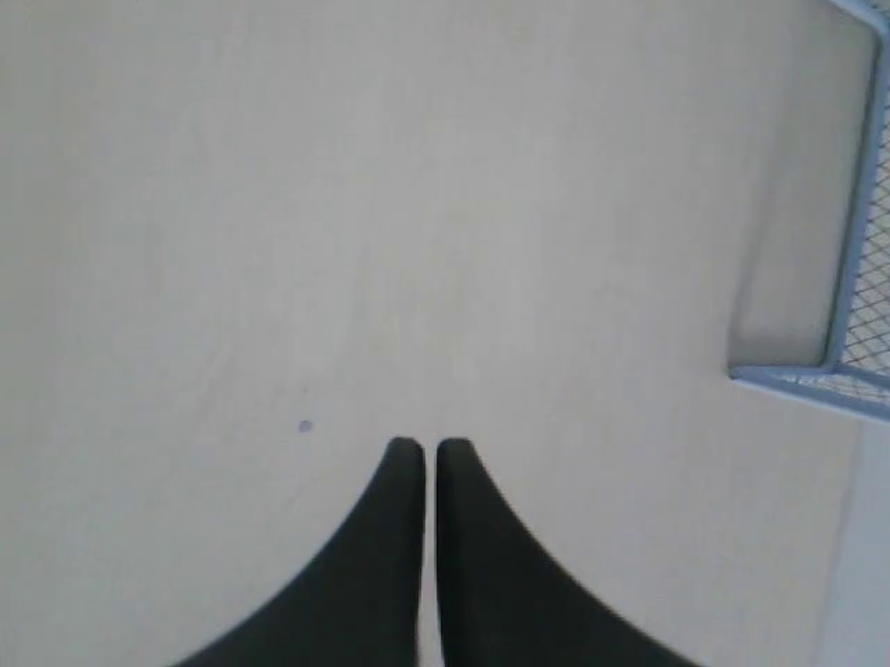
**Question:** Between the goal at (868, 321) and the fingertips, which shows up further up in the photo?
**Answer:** the goal at (868, 321)

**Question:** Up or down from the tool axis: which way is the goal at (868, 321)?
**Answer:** down

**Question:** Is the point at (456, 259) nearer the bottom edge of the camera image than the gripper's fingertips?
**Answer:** no

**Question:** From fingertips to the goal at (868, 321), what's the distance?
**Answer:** 36 centimeters

